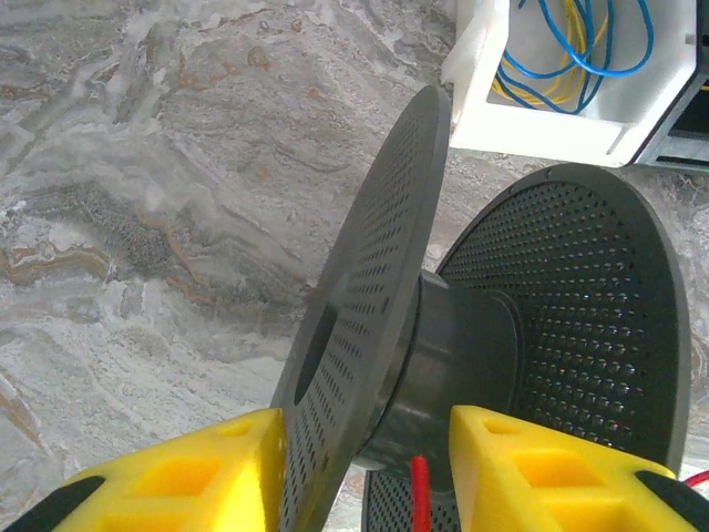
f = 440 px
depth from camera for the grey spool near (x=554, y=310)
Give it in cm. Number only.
13.4
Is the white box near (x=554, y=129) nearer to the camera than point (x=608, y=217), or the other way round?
point (x=608, y=217)
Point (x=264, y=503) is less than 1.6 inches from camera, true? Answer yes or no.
no
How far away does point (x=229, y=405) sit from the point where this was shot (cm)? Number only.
26.1
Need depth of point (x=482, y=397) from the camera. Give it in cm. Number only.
13.7
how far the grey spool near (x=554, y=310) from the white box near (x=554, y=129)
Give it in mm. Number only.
172
